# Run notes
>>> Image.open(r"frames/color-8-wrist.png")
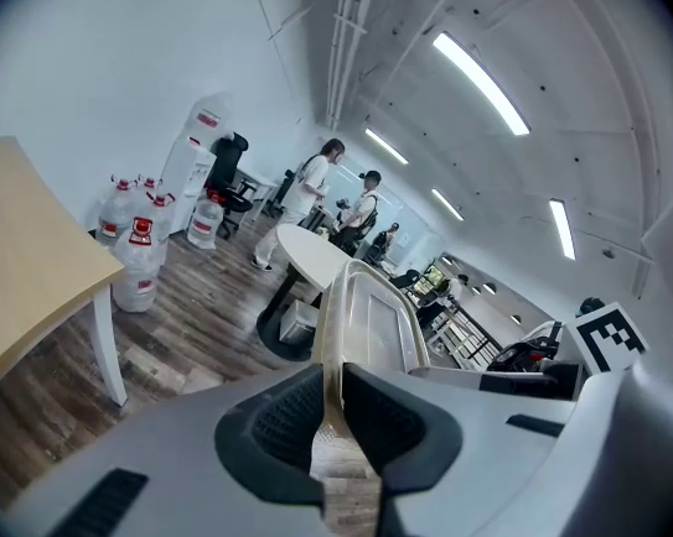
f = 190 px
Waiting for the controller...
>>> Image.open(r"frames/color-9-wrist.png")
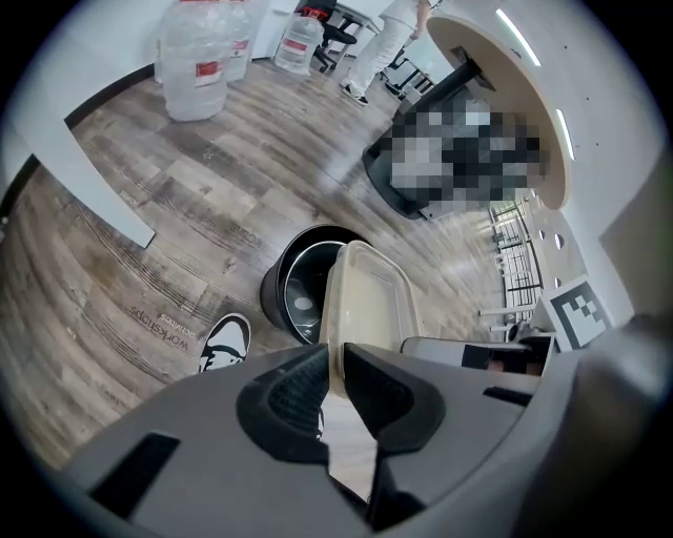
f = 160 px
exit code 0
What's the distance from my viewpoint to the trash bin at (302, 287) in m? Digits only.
0.5

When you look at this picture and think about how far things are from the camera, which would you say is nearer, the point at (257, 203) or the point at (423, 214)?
point at (257, 203)

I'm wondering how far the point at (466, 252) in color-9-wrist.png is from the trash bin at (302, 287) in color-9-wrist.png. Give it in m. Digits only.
1.9

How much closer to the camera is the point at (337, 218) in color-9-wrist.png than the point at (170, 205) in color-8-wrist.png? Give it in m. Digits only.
0.4

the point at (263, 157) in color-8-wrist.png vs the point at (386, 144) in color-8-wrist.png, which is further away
point at (386, 144) in color-8-wrist.png

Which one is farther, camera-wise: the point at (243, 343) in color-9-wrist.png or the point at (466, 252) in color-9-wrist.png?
point at (466, 252) in color-9-wrist.png

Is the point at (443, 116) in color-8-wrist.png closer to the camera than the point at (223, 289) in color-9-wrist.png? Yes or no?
No

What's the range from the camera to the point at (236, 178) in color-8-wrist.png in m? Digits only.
2.4

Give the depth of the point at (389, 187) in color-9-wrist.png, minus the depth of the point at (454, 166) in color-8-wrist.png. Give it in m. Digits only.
-3.7

